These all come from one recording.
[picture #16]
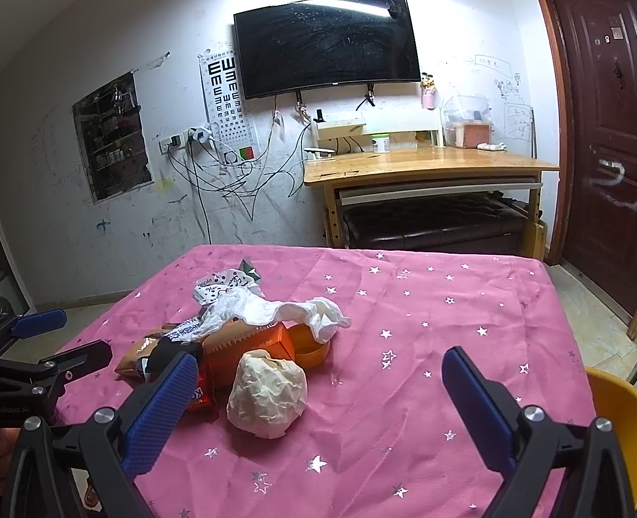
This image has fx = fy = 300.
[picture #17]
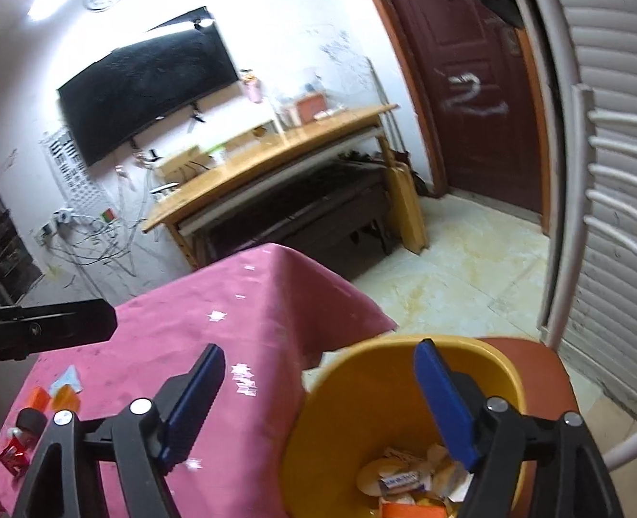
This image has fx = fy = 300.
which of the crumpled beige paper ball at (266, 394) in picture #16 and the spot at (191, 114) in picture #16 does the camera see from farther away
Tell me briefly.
The spot at (191, 114) in picture #16, by depth.
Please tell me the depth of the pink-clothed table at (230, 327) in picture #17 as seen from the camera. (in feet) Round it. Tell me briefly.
1 ft.
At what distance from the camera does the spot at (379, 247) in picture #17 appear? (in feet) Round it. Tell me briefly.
The camera is 6 ft from the spot at (379, 247) in picture #17.
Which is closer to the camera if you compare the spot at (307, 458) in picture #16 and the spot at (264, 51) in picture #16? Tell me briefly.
That would be the spot at (307, 458) in picture #16.
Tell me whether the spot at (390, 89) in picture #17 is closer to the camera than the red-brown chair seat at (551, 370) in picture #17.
no
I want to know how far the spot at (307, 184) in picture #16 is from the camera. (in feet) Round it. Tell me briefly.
Depth: 4 ft.
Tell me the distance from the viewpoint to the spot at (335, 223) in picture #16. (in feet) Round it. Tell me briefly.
Its depth is about 4 ft.
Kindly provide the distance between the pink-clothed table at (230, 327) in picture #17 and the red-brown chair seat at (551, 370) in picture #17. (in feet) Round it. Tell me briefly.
Roughly 2 ft in a straight line.
